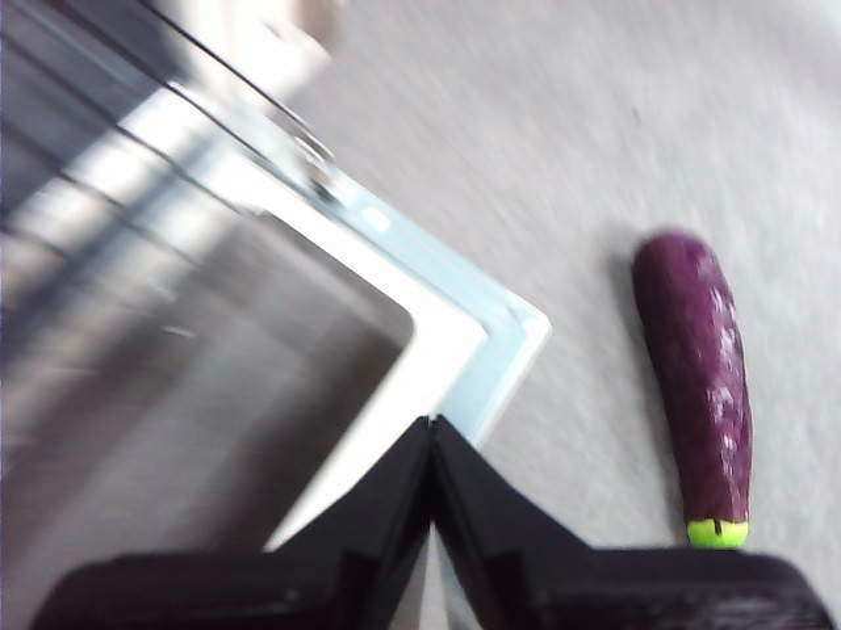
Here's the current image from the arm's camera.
How far laterally do the gripper fingers have to travel to be aligned with the eggplant seen at (681, 292)?
Options: 122 millimeters to the right | 122 millimeters to the left
Answer: 122 millimeters to the right
What's the forward offset of the eggplant seen at (681, 292) from the fingertips along the tool axis?
Options: 24 millimeters | 174 millimeters | 46 millimeters | 90 millimeters
Answer: 174 millimeters
